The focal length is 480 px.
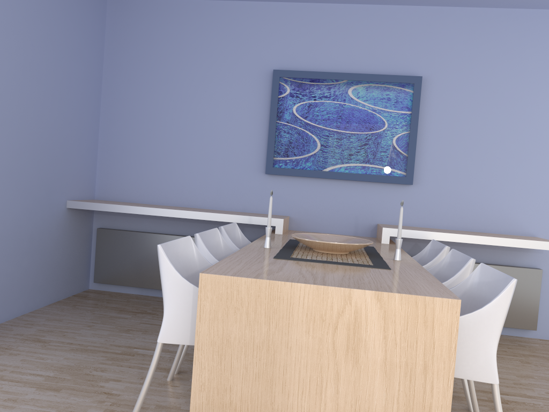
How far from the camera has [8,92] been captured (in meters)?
3.17

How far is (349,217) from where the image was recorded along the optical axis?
162 inches

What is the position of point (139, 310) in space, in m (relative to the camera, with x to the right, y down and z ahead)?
(-1.10, 0.85, 3.86)

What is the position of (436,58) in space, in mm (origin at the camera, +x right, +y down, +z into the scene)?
(1357, -1240, 3992)

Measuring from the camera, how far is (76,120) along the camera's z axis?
401 cm

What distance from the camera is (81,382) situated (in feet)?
8.05

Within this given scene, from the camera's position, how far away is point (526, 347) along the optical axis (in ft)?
12.1

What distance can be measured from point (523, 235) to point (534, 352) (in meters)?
0.94

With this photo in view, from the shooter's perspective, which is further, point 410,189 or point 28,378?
point 410,189

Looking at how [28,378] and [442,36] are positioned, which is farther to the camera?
[442,36]

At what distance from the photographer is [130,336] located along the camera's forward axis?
323 cm

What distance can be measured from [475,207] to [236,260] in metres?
2.55

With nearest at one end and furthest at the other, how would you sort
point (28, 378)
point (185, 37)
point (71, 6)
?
point (28, 378), point (71, 6), point (185, 37)

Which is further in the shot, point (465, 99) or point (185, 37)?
point (185, 37)

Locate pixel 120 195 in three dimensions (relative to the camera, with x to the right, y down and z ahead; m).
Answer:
(-1.42, -0.10, 4.39)

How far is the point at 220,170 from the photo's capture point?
14.0ft

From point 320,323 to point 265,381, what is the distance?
1.06 ft

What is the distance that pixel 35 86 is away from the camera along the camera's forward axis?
11.3 ft

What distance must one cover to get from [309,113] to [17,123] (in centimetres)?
223

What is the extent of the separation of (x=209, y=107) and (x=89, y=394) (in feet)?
8.72

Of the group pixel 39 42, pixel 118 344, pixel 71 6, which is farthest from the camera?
pixel 71 6

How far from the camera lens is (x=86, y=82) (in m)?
4.11

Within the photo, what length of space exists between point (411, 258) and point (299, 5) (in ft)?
8.14
